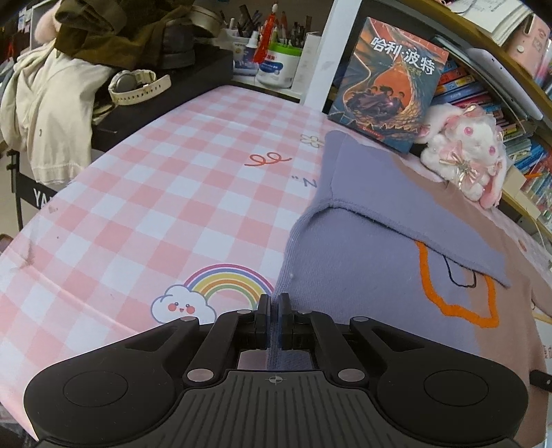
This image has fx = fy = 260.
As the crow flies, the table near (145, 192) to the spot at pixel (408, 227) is 270 millimetres.
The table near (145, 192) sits 213 millimetres from the camera.
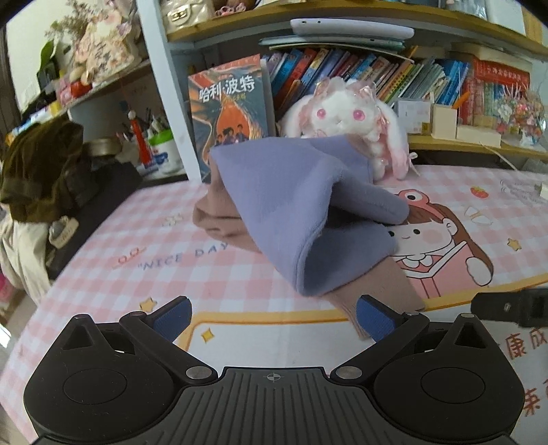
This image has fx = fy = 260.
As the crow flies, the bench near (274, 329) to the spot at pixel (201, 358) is 75 millimetres.
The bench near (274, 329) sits 230 millimetres from the camera.
